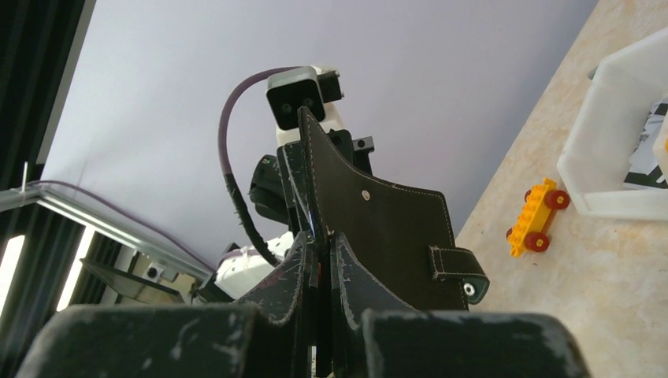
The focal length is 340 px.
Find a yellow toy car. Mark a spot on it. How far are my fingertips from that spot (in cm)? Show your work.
Where the fingertips would meet: pixel (325, 238), depth ≈ 14.9 cm
Yellow toy car: pixel (539, 216), depth ≈ 46.7 cm
Ahead = object depth - fingertip depth = 46.7 - 14.9 = 31.8 cm
Right of the fingertips ≈ 28.7 cm
Down from the fingertips ≈ 1.5 cm
Distance = √(ahead² + right² + down²) = √(31.8² + 28.7² + 1.5²) = 42.9 cm
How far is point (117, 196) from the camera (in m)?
0.818
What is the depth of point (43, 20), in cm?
185.9
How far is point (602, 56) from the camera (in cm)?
53.3
